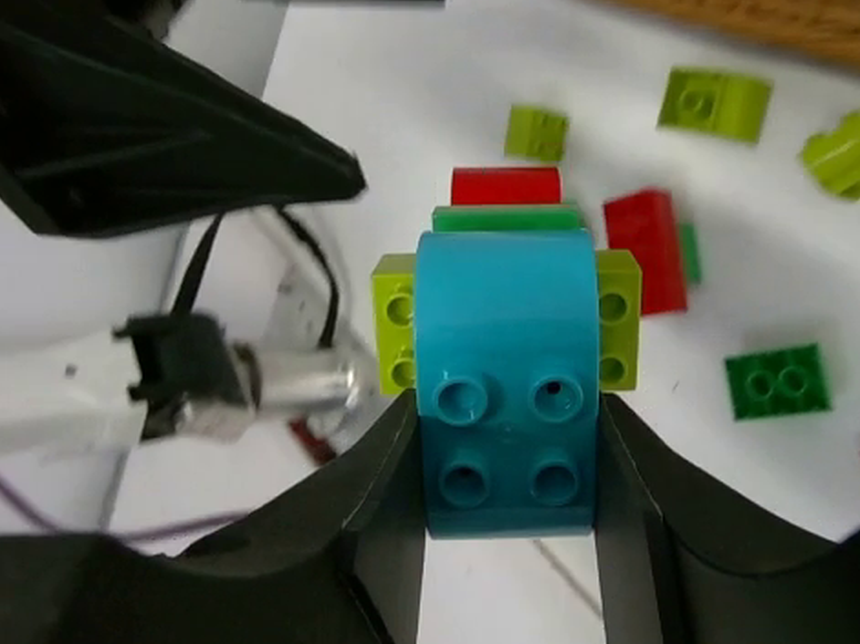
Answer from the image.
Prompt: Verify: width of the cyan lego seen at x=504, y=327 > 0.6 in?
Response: Yes.

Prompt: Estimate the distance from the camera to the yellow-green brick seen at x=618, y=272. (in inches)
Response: 6.1 in.

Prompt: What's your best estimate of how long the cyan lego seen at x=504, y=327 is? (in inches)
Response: 2.2 in.

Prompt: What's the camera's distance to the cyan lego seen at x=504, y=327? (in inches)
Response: 4.9 in.

